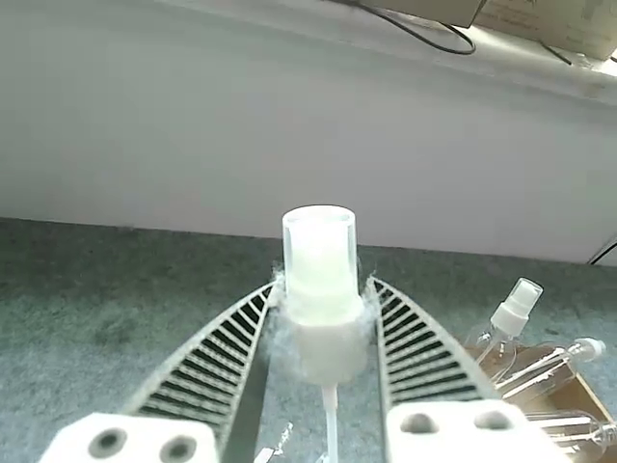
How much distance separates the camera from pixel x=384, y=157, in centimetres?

It's 47.9 cm away.

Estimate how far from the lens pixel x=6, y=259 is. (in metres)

Close to 0.416 m.

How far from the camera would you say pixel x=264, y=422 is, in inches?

Somewhere near 13.8 in.

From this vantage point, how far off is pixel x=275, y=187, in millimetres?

I'd say 475 mm.

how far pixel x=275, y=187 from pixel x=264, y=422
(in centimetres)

They're about 23.6 cm apart.

